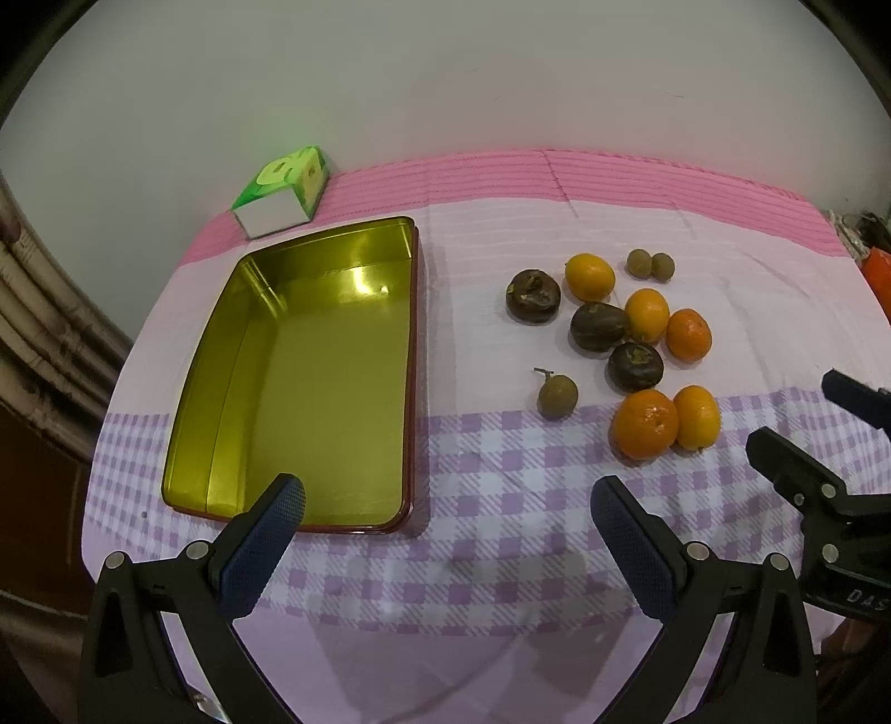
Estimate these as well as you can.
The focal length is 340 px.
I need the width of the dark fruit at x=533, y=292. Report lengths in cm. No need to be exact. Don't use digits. Four centimetres.
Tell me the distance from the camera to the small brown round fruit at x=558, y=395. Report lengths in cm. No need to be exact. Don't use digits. Nineteen centimetres.
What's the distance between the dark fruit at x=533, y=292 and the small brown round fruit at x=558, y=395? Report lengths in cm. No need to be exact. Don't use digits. Eight centimetres.
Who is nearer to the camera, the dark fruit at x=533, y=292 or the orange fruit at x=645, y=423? The orange fruit.
